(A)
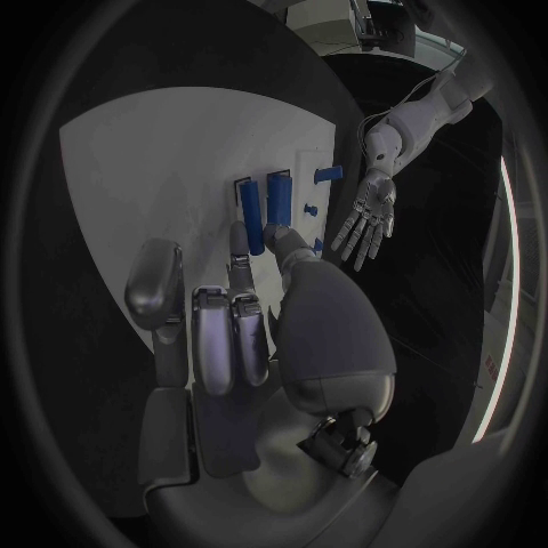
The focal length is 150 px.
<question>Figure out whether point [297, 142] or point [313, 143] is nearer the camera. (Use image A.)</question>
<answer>Point [297, 142]</answer>
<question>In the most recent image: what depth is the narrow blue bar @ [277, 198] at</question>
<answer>15.2 centimeters</answer>
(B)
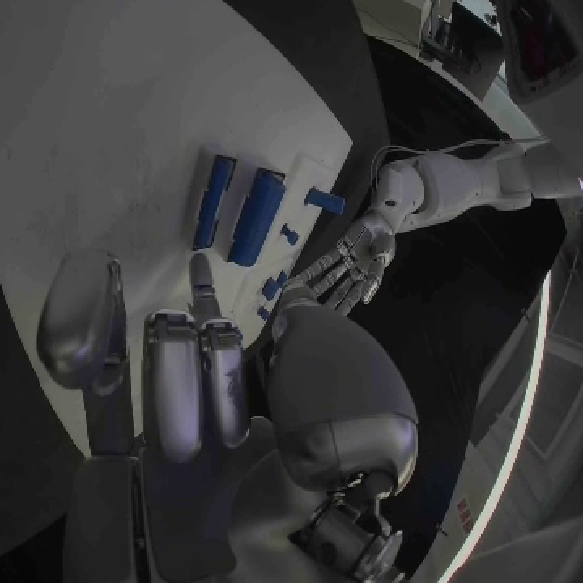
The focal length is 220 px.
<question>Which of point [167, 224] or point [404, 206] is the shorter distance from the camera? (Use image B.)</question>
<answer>Point [167, 224]</answer>
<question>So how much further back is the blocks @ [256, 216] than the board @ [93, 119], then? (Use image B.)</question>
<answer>11.7 centimeters</answer>
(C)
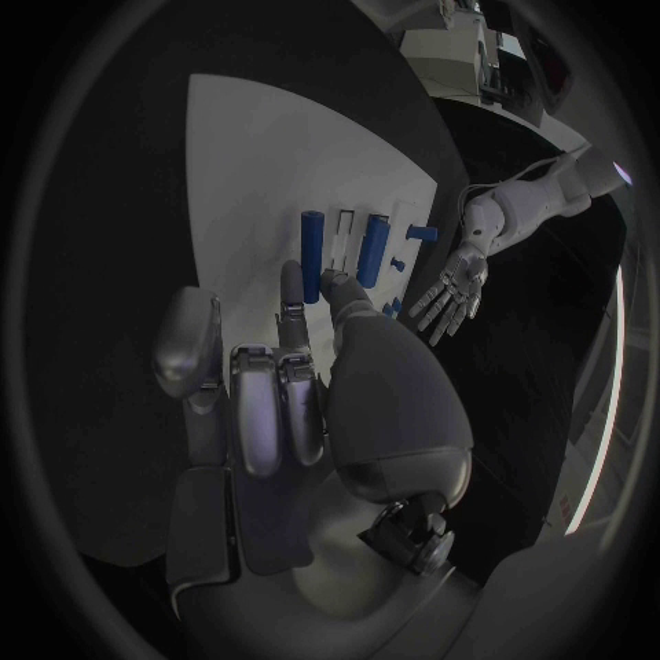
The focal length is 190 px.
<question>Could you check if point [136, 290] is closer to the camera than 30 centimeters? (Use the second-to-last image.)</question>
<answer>Yes</answer>
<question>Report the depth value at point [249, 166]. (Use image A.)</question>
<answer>14.1 centimeters</answer>
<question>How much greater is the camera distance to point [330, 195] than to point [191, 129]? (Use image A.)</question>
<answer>25.6 centimeters</answer>
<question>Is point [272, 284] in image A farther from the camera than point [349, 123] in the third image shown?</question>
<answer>Yes</answer>
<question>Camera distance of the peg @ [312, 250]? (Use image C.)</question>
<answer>12.8 centimeters</answer>
